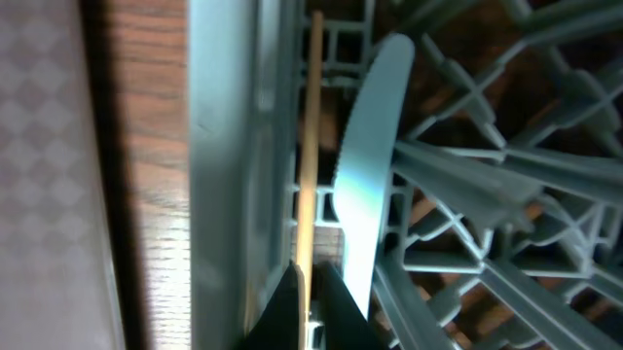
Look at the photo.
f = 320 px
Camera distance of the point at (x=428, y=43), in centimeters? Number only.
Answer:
13.5
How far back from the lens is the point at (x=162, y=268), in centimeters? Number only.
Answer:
16.0
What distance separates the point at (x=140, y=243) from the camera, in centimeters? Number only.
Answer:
15.7
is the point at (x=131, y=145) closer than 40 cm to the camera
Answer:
yes
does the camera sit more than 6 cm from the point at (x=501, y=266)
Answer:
yes
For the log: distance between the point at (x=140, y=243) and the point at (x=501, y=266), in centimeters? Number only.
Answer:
17.5
